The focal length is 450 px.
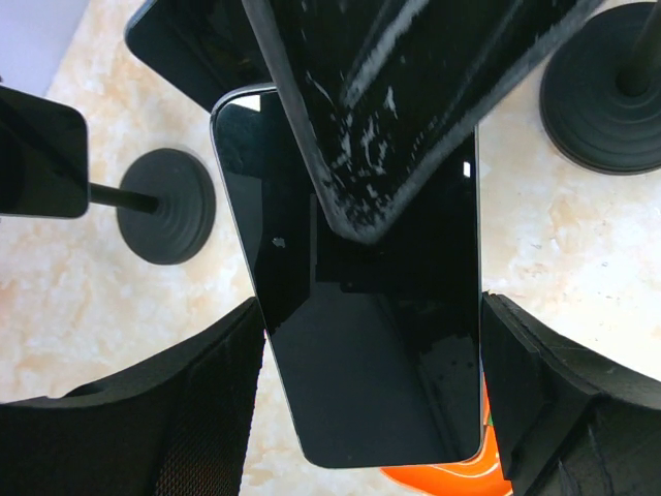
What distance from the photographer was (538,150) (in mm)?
308

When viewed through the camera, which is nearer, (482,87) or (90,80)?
(482,87)

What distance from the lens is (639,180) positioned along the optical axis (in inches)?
11.02

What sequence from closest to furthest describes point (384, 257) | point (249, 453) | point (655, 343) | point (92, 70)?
point (384, 257), point (655, 343), point (249, 453), point (92, 70)

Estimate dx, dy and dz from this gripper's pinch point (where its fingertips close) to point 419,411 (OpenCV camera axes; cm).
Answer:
(1.5, 3.8, 0.7)

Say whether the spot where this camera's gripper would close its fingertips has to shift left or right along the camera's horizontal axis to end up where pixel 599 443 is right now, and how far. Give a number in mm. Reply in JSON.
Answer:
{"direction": "right", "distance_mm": 28}

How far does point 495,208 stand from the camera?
32.2cm

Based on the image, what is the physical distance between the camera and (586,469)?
0.242 feet

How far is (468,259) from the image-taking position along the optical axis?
0.423ft

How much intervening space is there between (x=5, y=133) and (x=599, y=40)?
14.45 inches

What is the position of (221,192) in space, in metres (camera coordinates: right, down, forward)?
(-0.101, -0.052, 0.433)

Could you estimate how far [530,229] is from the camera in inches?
12.24

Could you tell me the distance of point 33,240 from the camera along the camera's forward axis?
1.790 feet

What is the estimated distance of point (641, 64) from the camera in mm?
229

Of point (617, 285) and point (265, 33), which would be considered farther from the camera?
point (617, 285)

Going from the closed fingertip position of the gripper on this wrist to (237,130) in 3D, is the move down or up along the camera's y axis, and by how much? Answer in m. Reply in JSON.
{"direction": "up", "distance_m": 0.050}

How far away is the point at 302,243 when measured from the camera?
0.132 metres

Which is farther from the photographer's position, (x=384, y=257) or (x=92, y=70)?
(x=92, y=70)

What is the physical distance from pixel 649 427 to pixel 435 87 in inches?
2.56

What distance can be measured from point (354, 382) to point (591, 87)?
10.30 inches

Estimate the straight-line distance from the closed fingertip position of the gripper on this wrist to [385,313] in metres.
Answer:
0.010

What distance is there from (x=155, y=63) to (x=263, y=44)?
21.4 cm

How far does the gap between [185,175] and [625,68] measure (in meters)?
0.362

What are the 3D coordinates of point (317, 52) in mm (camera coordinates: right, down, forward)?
(-2, -33, 77)

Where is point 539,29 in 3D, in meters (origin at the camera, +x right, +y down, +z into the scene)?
(0.035, -0.037, 0.071)

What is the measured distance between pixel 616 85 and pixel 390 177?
0.266m

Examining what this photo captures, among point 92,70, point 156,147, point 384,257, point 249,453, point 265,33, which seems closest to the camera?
point 265,33
